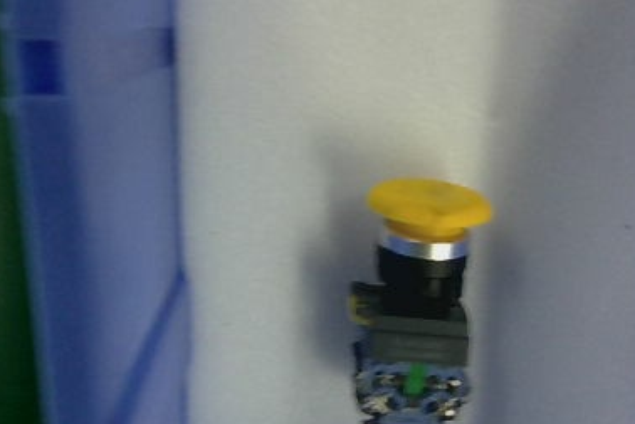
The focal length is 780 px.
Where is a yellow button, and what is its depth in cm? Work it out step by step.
Location: (424, 209)
Opposite edges: (375, 210), (493, 210)
Size in pixels = 493 − 375 = 118 px
Physical size ≈ 4.1 cm
Distance from the camera = focal length × physical size / size in pixels = 780 × 4.1 / 118 = 27.1 cm
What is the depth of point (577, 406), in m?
0.31
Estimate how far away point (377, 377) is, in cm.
28.0
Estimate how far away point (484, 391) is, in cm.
30.8
